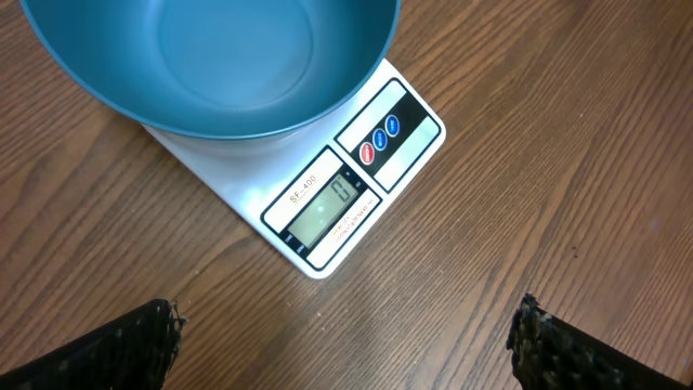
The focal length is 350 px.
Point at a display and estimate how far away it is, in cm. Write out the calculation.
Location: (338, 195)
Edges: (298, 238), (348, 183)
Apparent span = sqrt((348 - 298)^2 + (238 - 183)^2) = 74 px
Physical span ≈ 5.1 cm
Depth = focal length * physical span / apparent span = 350 * 5.1 / 74 = 24.1 cm
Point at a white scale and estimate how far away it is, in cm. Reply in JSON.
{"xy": [311, 180], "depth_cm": 23.5}
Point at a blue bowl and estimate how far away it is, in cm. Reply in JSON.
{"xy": [220, 69], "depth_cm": 21.3}
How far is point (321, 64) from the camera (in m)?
0.22
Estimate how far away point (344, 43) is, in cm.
21.2
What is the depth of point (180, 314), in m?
0.23
